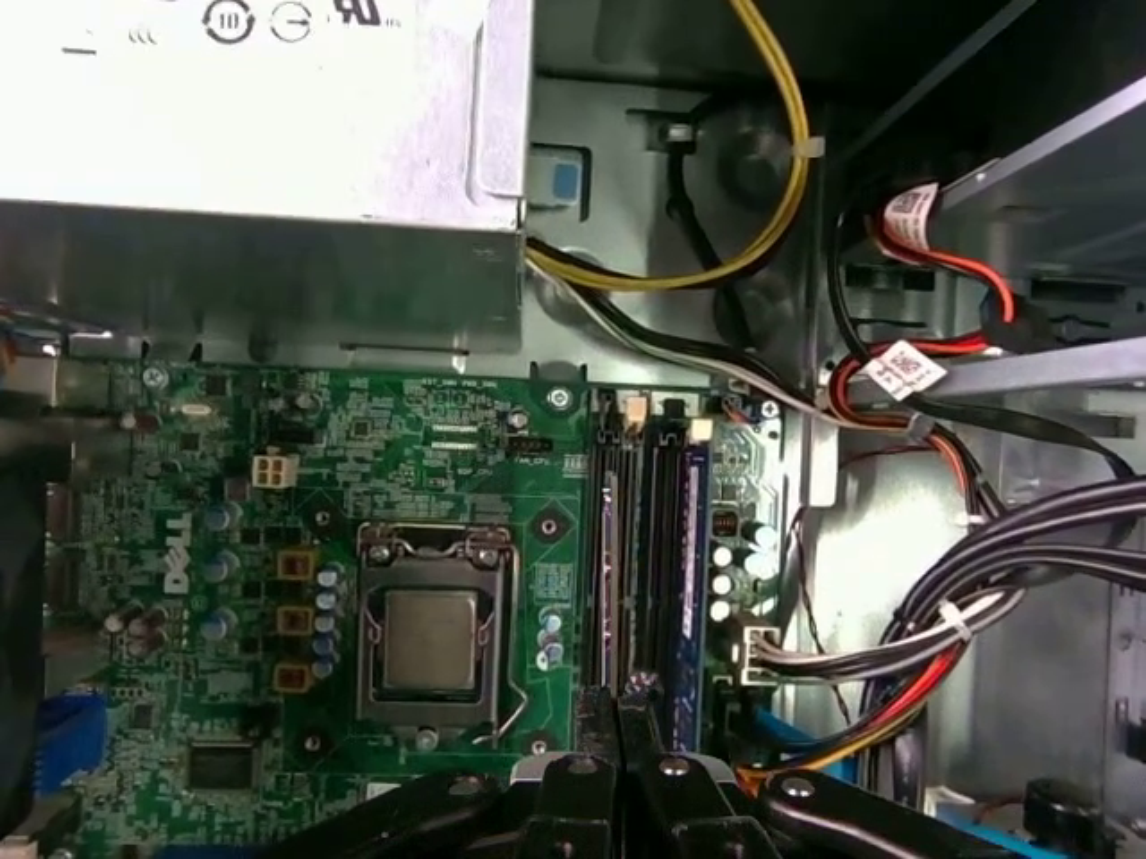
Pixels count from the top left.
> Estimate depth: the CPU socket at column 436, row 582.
9.1 inches
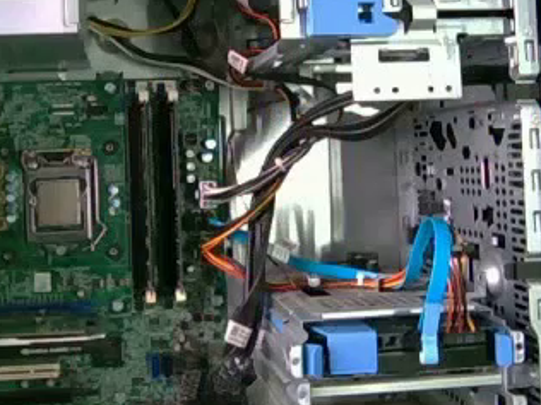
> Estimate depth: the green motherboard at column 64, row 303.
19.1 inches
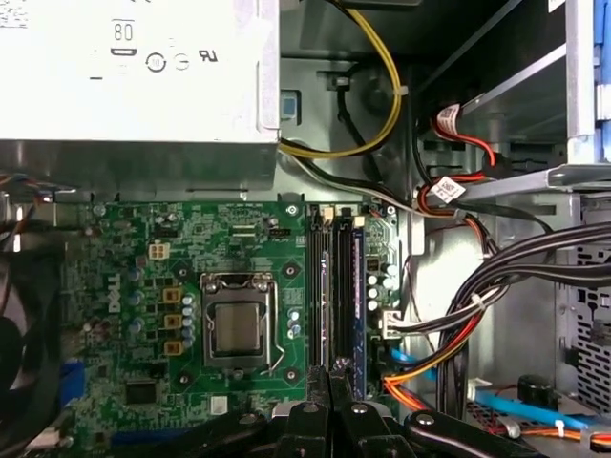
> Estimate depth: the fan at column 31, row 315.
7.5 inches
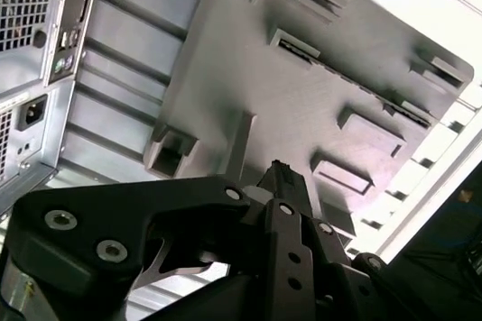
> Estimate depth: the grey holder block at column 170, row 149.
12.5 inches
